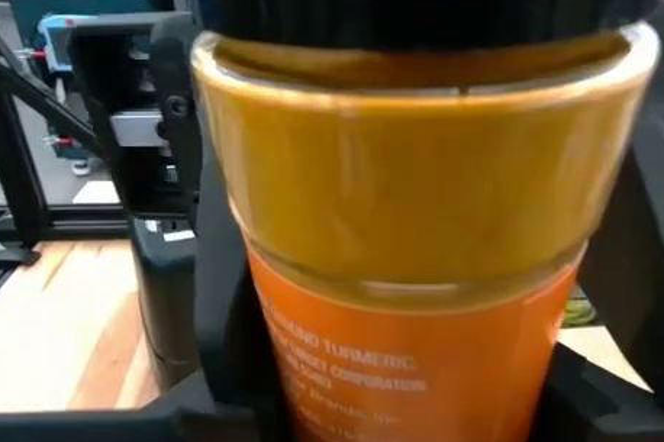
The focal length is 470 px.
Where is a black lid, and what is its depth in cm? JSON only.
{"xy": [380, 10], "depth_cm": 4.0}
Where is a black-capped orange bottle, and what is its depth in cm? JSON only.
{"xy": [422, 96], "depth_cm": 4.1}
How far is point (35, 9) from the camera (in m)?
2.017
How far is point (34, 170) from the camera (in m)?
0.596
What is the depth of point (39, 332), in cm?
49.0
